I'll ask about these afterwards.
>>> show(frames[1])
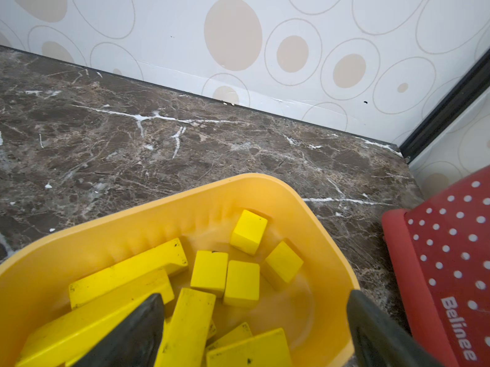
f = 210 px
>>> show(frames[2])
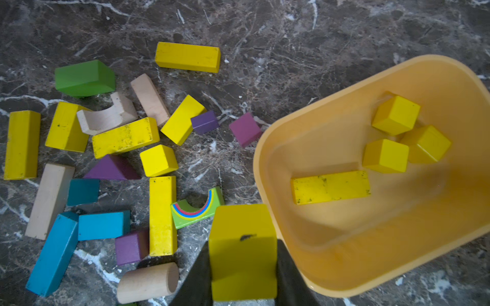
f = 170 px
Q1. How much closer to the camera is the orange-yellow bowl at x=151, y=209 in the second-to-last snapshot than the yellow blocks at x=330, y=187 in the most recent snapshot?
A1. 2.7 cm

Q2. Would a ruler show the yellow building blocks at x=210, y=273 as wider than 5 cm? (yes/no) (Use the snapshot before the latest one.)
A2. no

